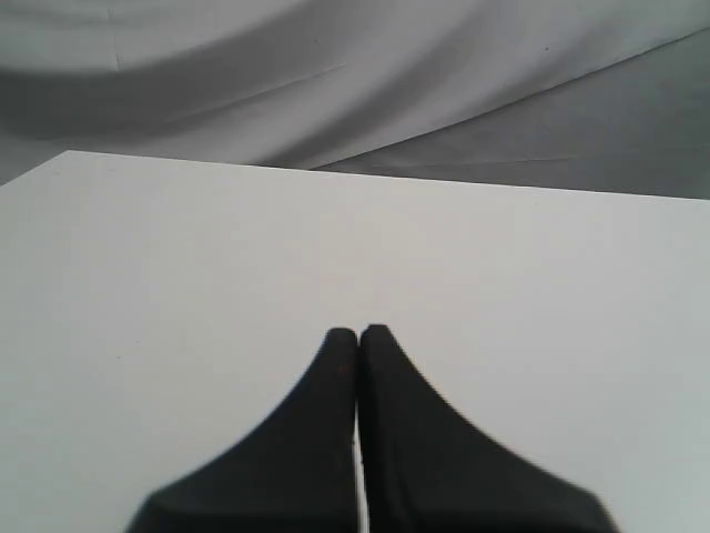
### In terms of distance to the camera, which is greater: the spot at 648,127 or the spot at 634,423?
The spot at 648,127 is the more distant one.

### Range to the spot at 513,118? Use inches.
47.7 inches, roughly.

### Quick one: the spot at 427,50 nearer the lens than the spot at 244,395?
Nope.

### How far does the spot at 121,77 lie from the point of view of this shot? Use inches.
46.7 inches, roughly.

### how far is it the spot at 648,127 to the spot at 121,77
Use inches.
Approximately 45.1 inches.

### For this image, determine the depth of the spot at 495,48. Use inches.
44.5 inches or so.

